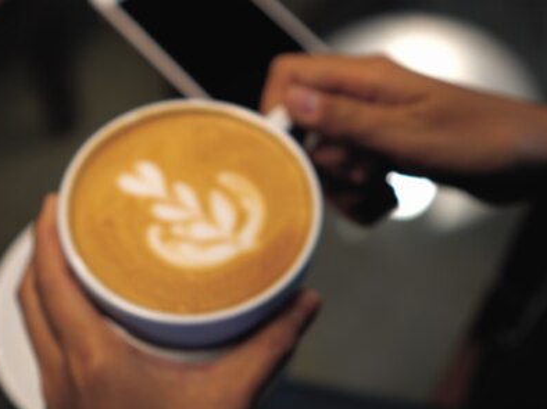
Estimate, in the real 3D scene, the distance from the coffee cup at (190, 219) to the white ceramic cup at (190, 322).
[1] 9.7 cm [2] 5.7 cm
[2]

please estimate depth for the white ceramic cup at (190, 322)
[1] 95.6 cm [2] 44.6 cm
[2]

I'd like to know the distance between the point at (146, 142) and the white saucer at (13, 334).
[1] 12.0 cm [2] 5.6 cm
[1]

For this image, is the coffee cup at (190, 219) less than 78 cm away from the camera?
[1] No [2] Yes
[2]

